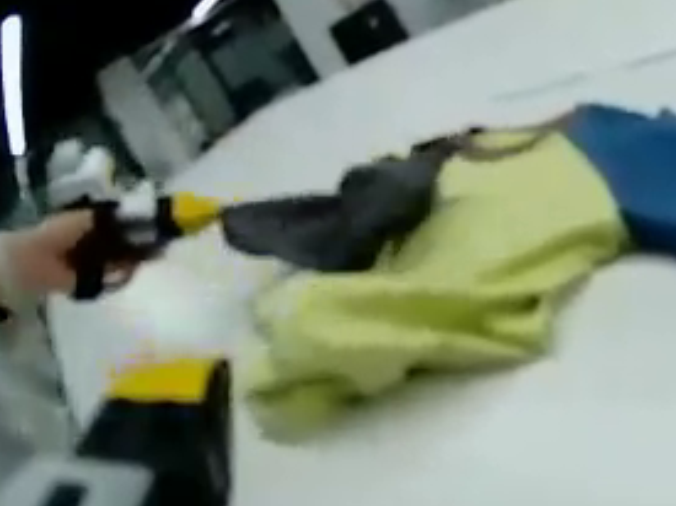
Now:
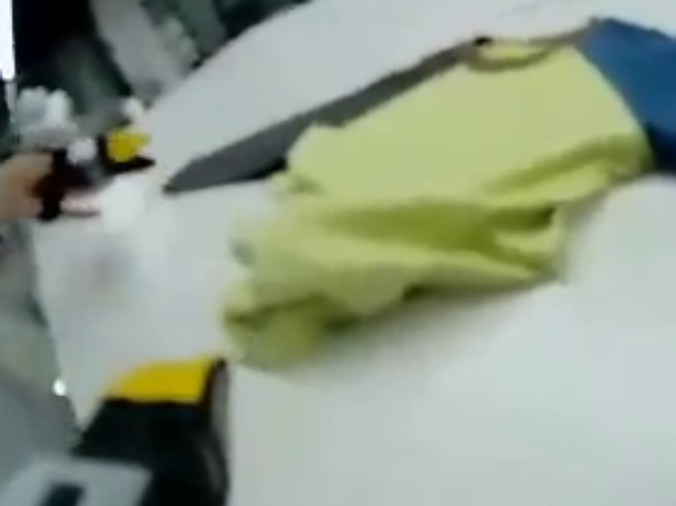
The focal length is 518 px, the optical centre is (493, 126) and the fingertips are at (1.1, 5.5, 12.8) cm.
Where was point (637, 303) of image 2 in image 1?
[619, 376]
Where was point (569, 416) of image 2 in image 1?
[557, 479]
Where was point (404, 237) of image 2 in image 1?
[407, 318]
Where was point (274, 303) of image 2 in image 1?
[288, 379]
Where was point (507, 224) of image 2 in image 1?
[498, 309]
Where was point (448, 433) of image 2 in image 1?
[449, 496]
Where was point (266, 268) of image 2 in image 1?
[282, 345]
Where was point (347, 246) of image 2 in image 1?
[356, 326]
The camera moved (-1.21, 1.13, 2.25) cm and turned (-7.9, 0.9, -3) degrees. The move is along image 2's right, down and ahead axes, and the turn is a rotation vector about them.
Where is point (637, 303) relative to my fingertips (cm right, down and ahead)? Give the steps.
Same point in image 1: (619, 376)
Lens distortion: noticeable, but triangulation still works here
Corrected for the turn = (619, 376) rotated by (7.9, -0.9, 3) degrees = (593, 298)
Parallax in x = 593 - 637 = -44 px
Pixels from centre = 593 - 493 = 100 px
Depth = (focal length × move right - pixels from centre × move ahead) / parallax = (518 × (-1.21) - 100 × 2.25) / (-44) = (-626.78 - 225) / (-44) = -851.78 / (-44) = 19.4 cm
Right of the camera ≈ 5.8 cm
Down from the camera ≈ 7.1 cm
From the fingertips = (right, down, depth) - fingertips = (5.8, 7.1, 19.4) - (1.1, 5.5, 12.8) = (4.7, 1.6, 6.6) cm
Would the fingertips close on that exact spot? no
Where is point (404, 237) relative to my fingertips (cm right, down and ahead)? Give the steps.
Same point in image 1: (407, 318)
Lens distortion: too large to triangulate
Depth ≈ 24.0 cm
Right of the camera ≈ -4.2 cm
Down from the camera ≈ 5.3 cm
From the fingertips = (right, down, depth) - fingertips = (-4.2, 5.3, 24.0) - (1.1, 5.5, 12.8) = (-5.3, -0.2, 11.2) cm
Would the fingertips close on that exact spot? no
